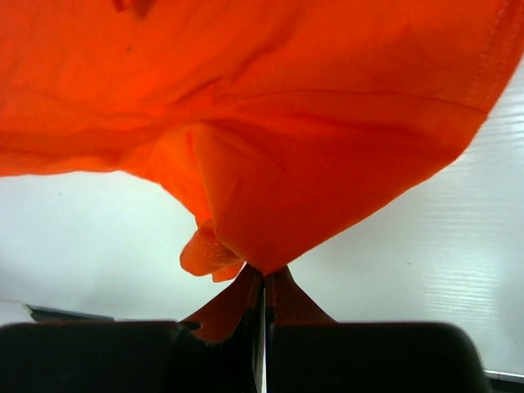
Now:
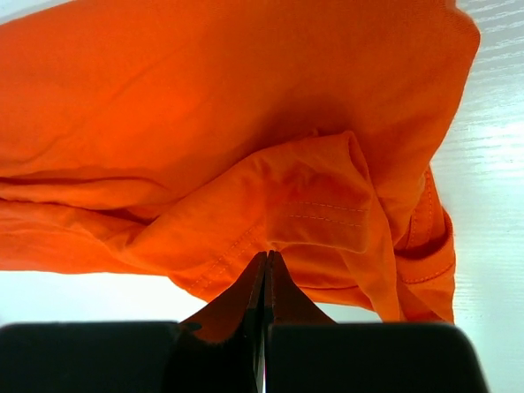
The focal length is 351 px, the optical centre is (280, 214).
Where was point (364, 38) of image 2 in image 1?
out of view
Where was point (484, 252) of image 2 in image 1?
out of view
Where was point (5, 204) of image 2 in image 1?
out of view
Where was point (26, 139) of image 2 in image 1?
out of view
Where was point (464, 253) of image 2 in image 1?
out of view
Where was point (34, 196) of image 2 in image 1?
out of view
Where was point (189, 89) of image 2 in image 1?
out of view
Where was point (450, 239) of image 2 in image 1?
out of view
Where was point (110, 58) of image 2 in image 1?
out of view
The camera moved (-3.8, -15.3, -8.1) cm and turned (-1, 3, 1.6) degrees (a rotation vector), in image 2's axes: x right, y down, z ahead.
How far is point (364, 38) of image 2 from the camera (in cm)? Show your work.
In image 1: out of view, so can't triangulate
Estimated depth: about 14.0 cm
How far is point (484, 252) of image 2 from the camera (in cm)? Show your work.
In image 1: out of view, so can't triangulate
Estimated depth: about 19.9 cm
